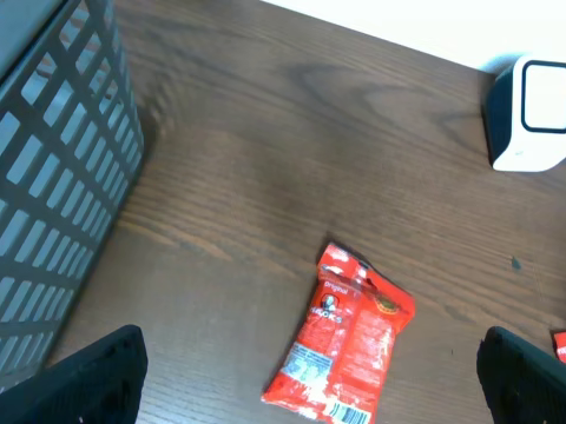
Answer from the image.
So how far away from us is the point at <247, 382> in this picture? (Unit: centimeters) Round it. 38cm
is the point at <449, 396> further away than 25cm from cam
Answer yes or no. yes
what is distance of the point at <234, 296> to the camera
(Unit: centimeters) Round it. 41cm
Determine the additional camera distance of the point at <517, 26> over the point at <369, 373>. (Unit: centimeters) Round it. 9cm
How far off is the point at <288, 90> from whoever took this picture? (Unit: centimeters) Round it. 49cm
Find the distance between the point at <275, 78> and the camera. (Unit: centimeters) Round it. 49cm
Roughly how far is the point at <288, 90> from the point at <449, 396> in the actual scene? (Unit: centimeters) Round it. 40cm
